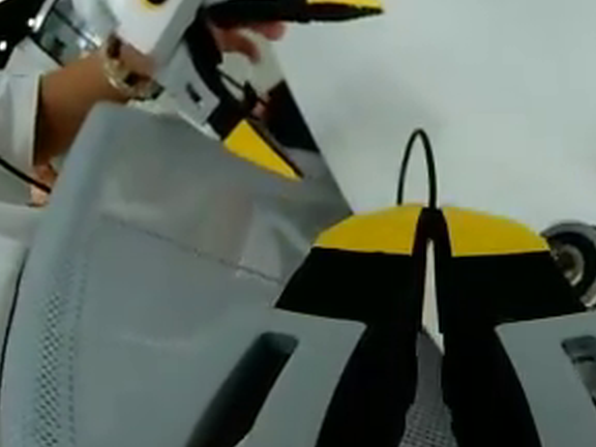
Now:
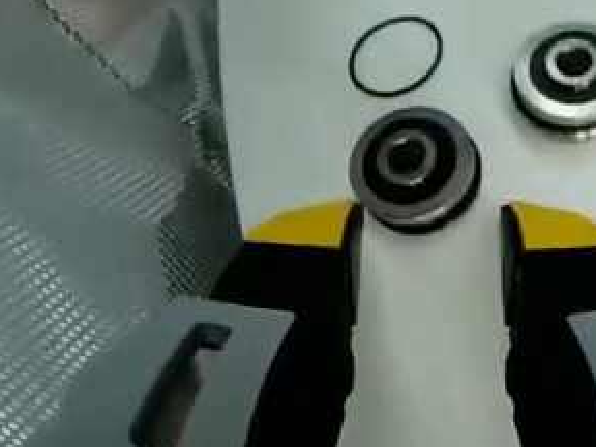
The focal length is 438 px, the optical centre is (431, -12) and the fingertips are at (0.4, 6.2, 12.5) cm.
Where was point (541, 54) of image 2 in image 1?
out of view
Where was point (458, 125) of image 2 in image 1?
[586, 226]
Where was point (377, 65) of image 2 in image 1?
[501, 198]
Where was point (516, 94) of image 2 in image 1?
out of view
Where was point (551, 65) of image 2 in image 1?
out of view
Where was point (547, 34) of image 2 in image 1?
out of view
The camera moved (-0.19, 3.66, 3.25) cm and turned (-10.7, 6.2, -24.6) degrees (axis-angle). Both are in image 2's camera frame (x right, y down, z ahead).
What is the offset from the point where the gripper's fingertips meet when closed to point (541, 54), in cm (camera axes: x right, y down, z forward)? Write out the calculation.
Same point in image 1: out of view, so can't triangulate
Depth ~ 15.1 cm
Right of the camera = (x - centre x) * depth / focal length = (541 - 431) * 15.1 / 438 = 3.8 cm
Down from the camera = (y - centre y) * depth / focal length = (54 - (-12)) * 15.1 / 438 = 2.3 cm
Offset = (right, down, depth) - fingertips = (3.8, 2.3, 15.1) - (0.4, 6.2, 12.5) = (3.4, -3.9, 2.6) cm
Between the fingers? no
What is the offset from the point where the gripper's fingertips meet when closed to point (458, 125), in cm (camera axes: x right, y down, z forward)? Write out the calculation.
Same point in image 1: (586, 226)
Lens distortion: too large to triangulate
Depth ~ 13.9 cm
Right of the camera ~ 0.9 cm
Down from the camera ~ 4.5 cm
Offset = (right, down, depth) - fingertips = (0.9, 4.5, 13.9) - (0.4, 6.2, 12.5) = (0.5, -1.7, 1.4) cm
Between the fingers? maybe
